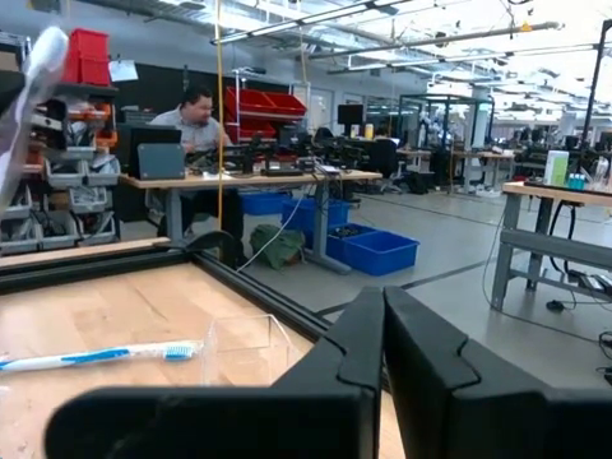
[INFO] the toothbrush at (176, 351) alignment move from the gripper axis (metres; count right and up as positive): [-0.186, -0.218]
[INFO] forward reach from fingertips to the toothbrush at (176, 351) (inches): 10.6
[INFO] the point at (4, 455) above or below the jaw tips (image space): below
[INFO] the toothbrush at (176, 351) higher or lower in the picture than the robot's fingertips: lower
